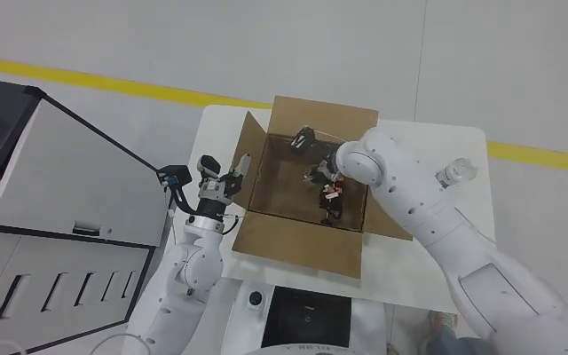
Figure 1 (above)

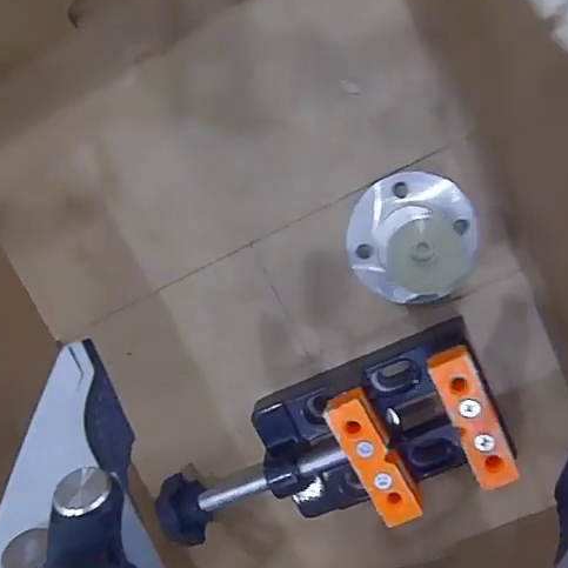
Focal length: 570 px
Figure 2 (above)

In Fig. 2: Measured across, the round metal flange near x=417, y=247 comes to 2.2 inches.
